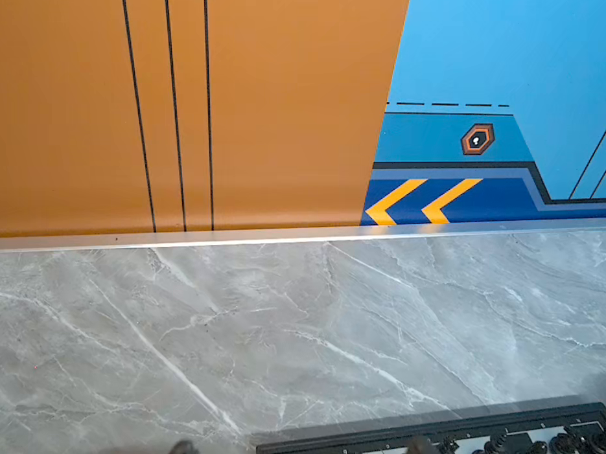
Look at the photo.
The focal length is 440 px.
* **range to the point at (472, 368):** 440 mm.
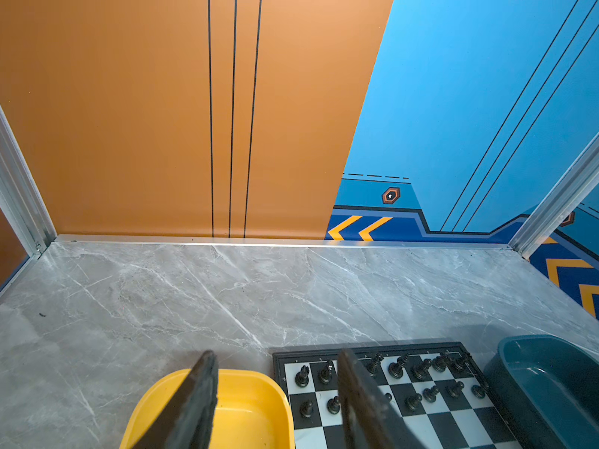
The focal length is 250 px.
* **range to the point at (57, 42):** 329 mm.
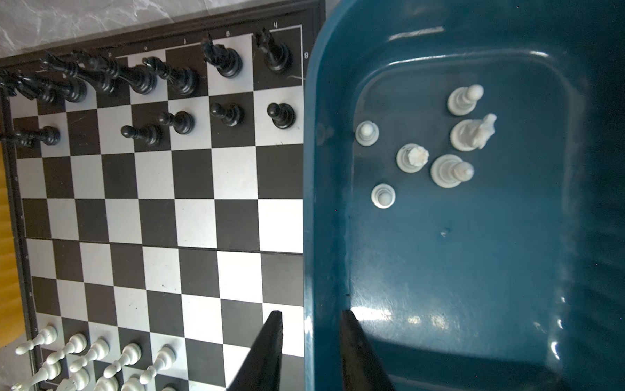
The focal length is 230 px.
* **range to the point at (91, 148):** 198 mm.
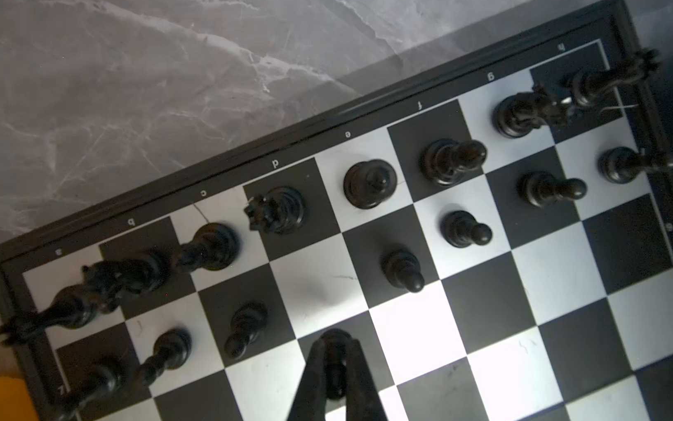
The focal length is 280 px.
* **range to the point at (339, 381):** 84 mm.
